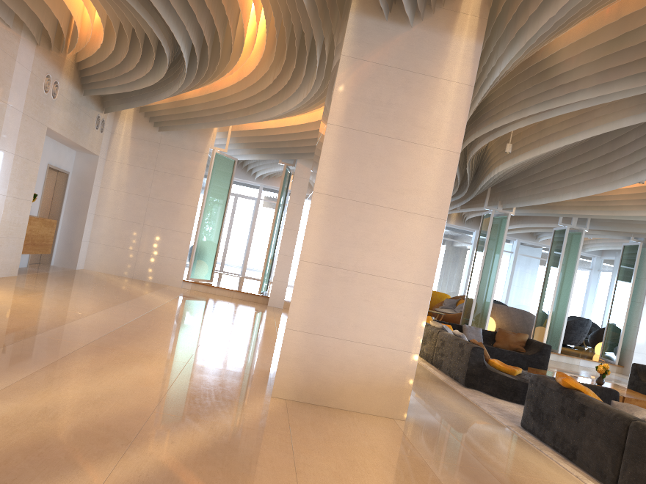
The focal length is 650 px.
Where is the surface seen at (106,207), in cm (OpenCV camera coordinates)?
(-506, -79, 1532)

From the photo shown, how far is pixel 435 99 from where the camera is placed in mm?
5951

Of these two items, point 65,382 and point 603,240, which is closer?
point 65,382

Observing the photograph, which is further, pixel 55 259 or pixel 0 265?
pixel 55 259

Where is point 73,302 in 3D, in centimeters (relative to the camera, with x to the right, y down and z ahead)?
(-356, 86, 929)

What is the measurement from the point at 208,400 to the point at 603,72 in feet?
16.2

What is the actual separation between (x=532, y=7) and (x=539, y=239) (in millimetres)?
18884

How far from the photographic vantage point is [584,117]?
823 cm

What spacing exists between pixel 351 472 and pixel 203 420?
1168mm

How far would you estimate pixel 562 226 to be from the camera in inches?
696

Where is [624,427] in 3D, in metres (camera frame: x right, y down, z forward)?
(2.27, 1.40, 4.83)

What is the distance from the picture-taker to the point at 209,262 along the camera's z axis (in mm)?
16188

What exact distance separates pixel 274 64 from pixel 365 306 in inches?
209

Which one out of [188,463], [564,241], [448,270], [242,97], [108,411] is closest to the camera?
[188,463]

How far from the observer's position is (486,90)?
7275 millimetres

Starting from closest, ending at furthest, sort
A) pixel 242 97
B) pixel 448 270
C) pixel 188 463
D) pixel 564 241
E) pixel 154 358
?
1. pixel 188 463
2. pixel 154 358
3. pixel 242 97
4. pixel 564 241
5. pixel 448 270

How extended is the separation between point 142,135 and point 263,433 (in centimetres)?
1212

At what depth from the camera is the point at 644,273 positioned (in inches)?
646

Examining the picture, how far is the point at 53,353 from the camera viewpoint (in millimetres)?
5805

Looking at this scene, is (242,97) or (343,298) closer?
(343,298)

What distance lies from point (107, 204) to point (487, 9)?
11.5 metres

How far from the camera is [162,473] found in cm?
344

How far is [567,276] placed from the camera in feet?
54.5
